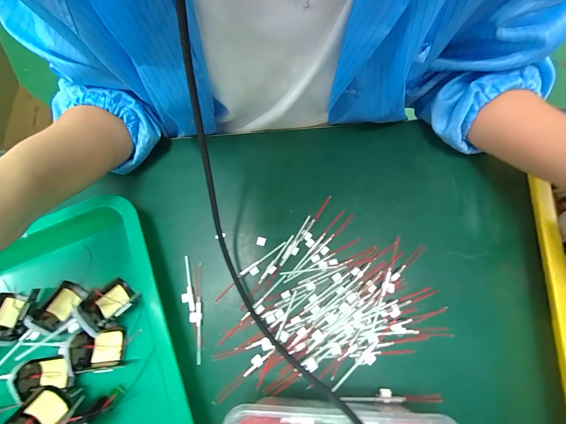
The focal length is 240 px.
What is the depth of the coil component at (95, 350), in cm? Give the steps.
Edge pixels: (65, 350), (124, 350)
True size ≈ 5.5 cm
Apparent size = 124 - 65 = 59 px
Distance = focal length * true size / apparent size = 240 * 5.5 / 59 = 22.4 cm
